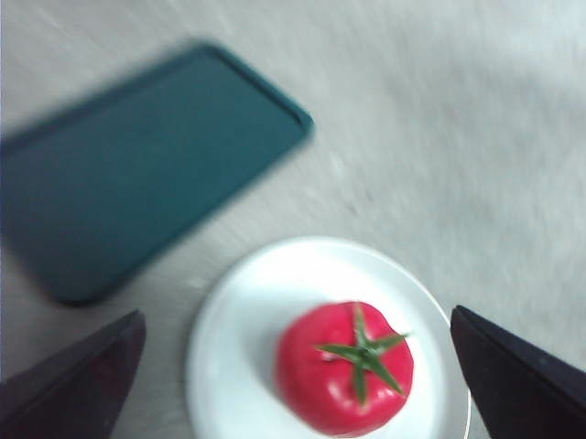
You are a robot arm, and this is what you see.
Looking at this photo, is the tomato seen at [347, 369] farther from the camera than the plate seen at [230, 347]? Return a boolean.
false
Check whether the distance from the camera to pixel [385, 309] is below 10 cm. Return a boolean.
false
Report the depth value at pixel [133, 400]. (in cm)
approx. 26.1 cm
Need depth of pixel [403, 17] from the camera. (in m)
approx. 0.543 m
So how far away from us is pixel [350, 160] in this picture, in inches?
approx. 15.7 in
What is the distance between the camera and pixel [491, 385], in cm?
approx. 10.0 cm
